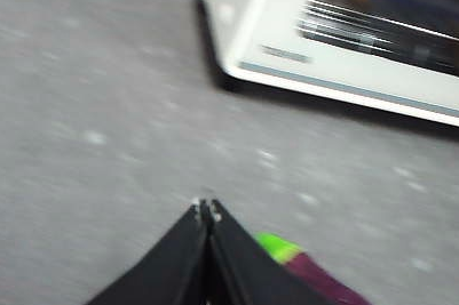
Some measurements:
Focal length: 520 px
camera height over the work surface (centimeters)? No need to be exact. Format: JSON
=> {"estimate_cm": 21}
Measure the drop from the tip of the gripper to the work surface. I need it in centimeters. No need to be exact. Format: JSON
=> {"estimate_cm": 12}
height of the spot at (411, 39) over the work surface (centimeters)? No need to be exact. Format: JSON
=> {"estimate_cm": 9}
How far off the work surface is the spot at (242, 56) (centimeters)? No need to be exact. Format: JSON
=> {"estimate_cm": 4}
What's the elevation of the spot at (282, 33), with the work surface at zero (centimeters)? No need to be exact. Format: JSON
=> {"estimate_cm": 7}
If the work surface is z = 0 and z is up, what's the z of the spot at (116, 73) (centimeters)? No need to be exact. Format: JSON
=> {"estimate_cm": 0}
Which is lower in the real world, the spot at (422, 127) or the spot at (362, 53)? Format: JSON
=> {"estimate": "spot at (422, 127)"}
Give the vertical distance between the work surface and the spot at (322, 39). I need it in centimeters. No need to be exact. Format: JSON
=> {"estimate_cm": 7}
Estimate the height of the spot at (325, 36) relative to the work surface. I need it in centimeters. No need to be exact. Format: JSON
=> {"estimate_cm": 8}
